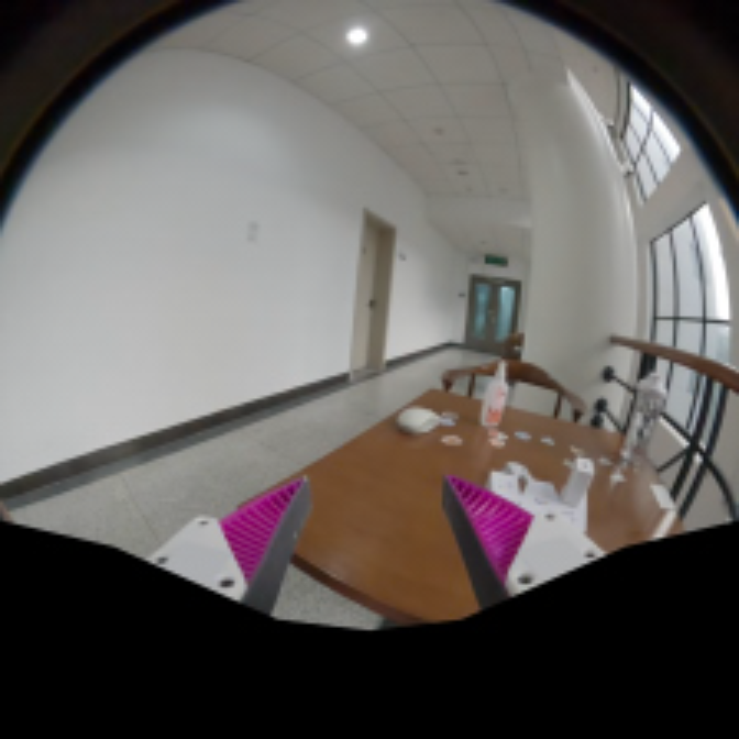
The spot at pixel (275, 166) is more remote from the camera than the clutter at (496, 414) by 1.29 m.
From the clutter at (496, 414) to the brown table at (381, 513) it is 0.39 m.
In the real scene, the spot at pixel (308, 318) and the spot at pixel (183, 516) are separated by 2.07 m, point to point.
